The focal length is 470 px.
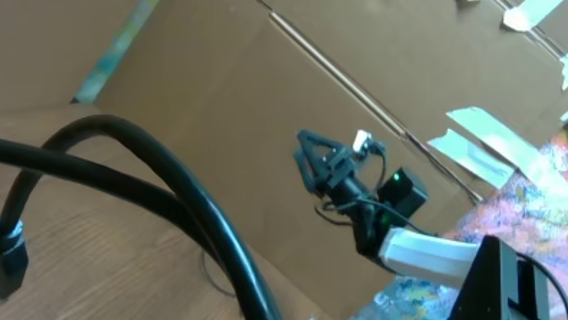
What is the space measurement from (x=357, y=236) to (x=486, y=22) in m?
0.524

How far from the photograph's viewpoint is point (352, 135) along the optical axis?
101.8 cm

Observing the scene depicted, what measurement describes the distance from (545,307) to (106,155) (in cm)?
87.7

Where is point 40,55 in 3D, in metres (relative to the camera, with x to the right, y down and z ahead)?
(-0.444, -0.190, 0.873)

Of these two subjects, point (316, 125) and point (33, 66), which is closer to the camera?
point (33, 66)

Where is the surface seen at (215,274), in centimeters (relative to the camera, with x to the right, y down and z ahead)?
(-13.8, 23.4, 93.7)

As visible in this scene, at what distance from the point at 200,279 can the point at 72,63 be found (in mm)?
513

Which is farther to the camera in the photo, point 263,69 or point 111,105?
point 111,105

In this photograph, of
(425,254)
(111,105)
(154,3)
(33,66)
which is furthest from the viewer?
(111,105)

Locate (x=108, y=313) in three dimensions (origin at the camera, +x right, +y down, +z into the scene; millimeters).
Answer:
(-261, 228, 682)

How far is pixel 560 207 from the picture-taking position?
37.55 inches

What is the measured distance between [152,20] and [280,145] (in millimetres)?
400

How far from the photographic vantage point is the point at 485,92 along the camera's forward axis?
3.088ft

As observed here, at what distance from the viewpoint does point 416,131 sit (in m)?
0.985

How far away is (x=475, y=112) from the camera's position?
0.952 m

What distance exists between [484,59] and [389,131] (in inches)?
9.09

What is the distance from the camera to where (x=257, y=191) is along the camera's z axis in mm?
1093

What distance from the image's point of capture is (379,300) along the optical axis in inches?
42.62

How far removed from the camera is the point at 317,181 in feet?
2.448

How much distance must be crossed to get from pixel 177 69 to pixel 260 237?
43.4cm

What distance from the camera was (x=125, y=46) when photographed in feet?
3.593

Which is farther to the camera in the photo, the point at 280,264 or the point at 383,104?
the point at 280,264

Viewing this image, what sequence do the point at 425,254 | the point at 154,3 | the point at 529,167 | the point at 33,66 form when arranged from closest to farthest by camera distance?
the point at 425,254 < the point at 33,66 < the point at 529,167 < the point at 154,3
